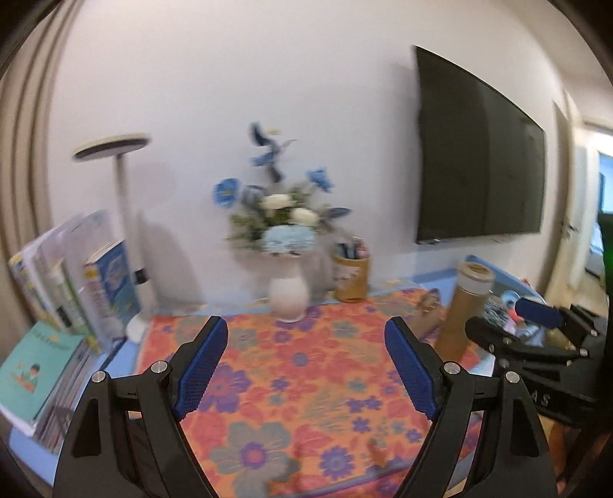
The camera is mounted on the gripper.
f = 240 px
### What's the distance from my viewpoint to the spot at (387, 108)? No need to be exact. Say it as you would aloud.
Five hundred millimetres

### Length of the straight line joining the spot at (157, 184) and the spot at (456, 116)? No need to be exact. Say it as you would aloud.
Seven hundred eighty-one millimetres

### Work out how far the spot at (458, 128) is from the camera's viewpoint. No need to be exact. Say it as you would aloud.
Four hundred sixty-nine millimetres

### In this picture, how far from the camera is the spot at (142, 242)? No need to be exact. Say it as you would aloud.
Four hundred ninety-one millimetres

